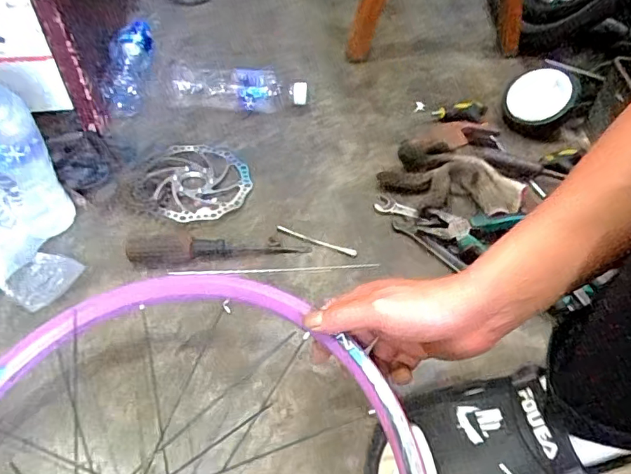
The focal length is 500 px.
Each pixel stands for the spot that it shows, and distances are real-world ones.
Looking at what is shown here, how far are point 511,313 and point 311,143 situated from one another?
1.494ft

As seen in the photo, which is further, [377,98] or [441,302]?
[377,98]

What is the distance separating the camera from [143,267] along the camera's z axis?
585 mm

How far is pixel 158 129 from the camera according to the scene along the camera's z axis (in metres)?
0.75

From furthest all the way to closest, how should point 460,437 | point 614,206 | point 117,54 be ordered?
point 117,54 → point 460,437 → point 614,206

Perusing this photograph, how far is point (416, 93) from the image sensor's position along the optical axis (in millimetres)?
827

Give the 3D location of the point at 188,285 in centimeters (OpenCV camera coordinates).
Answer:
(-11.8, 4.5, 46.1)

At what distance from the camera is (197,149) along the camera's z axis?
2.361 ft

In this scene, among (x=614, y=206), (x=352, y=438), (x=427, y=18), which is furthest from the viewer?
(x=427, y=18)

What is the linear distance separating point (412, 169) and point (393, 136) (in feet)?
0.33

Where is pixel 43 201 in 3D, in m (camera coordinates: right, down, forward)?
(-0.319, -0.041, 0.583)

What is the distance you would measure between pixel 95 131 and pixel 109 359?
0.35m

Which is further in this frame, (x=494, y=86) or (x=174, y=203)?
(x=494, y=86)

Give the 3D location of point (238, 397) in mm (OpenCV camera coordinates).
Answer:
(-76, 158, 492)

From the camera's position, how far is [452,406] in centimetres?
42.9

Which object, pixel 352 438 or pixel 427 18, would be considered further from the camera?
pixel 427 18

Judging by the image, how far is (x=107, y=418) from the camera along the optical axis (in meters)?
0.48

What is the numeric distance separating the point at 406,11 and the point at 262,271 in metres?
0.63

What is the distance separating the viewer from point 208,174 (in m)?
0.68

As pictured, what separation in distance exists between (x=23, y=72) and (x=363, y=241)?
0.52 m

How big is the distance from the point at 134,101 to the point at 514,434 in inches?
26.67

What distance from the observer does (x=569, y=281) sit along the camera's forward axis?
1.152ft

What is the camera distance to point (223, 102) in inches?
30.55
